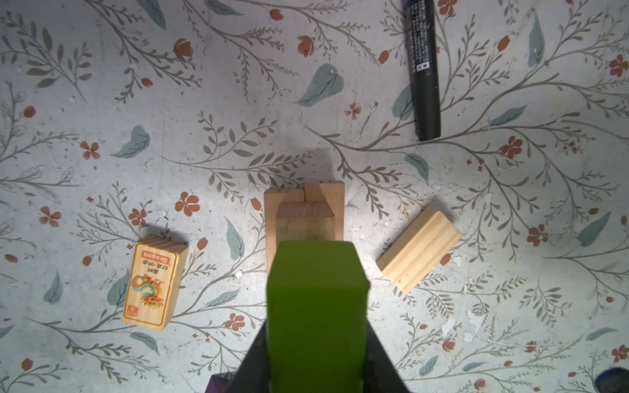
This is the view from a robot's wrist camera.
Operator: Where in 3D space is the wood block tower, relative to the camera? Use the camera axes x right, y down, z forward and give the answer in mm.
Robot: (-5, 10, 107)
